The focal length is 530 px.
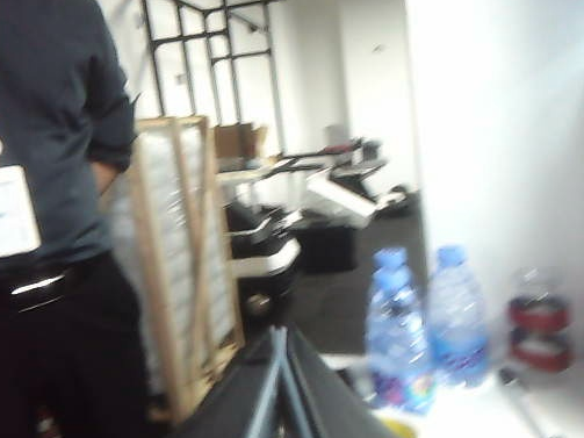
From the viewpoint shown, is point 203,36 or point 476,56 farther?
point 203,36

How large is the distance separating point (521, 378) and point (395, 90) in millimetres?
4461

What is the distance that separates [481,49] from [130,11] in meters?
2.804

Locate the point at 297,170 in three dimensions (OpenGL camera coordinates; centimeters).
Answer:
(4.6, 38.7, -416.3)

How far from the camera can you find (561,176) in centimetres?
64.5

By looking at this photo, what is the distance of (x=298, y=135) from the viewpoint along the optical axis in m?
4.890

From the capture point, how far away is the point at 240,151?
3586mm

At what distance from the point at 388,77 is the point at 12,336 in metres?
4.520

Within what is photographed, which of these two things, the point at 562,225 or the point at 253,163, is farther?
the point at 253,163

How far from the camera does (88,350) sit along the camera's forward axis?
2.727ft

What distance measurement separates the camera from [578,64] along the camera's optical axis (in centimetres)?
60.8

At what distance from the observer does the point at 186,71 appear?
351.0 centimetres

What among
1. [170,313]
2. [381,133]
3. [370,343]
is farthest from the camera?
[381,133]

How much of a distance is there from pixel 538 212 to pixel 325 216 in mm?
3204

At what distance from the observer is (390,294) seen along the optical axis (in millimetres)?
585

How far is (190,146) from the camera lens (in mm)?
2126

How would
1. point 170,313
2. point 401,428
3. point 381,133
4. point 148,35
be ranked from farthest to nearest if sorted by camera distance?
point 381,133 > point 148,35 > point 170,313 > point 401,428

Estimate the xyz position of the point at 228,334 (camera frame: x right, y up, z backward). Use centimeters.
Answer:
(-29.1, -52.4, -240.1)

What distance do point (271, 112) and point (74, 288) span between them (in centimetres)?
381.0

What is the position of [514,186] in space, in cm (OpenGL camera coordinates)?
(27.5, 4.0, -65.8)

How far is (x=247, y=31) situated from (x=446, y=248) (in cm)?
382.7

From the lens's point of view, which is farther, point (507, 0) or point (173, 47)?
point (173, 47)

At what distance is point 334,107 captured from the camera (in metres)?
4.970
